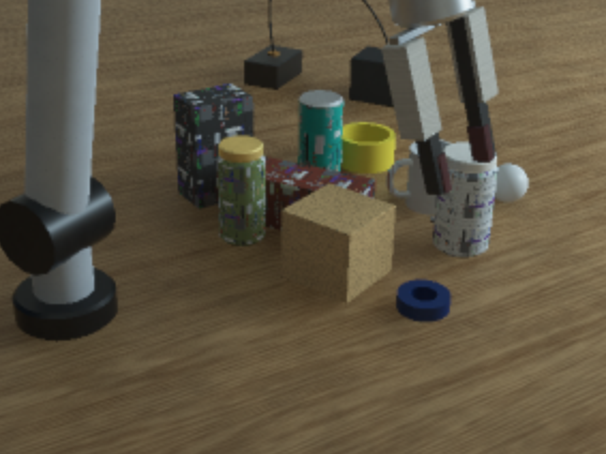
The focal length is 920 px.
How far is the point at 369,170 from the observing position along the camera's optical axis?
1.416 meters

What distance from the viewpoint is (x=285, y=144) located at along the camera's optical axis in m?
1.513

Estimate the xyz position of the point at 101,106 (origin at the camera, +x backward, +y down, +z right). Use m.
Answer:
(-1.649, -0.214, -0.354)

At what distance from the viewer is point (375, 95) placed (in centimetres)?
167.6

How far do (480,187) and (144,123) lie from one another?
674 mm

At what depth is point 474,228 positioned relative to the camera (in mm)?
1166

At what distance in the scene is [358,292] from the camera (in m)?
1.107

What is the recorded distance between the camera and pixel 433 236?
1.210 metres

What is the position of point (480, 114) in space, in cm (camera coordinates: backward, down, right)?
(-72.6, -9.0, 14.2)

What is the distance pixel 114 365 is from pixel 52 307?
3.90 inches

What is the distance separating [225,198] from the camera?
3.868 ft

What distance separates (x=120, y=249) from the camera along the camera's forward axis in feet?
3.941

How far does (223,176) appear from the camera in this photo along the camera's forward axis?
116.7cm

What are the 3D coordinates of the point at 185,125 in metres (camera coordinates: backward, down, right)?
(-1.269, -0.139, -0.160)

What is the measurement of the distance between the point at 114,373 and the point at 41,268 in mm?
134
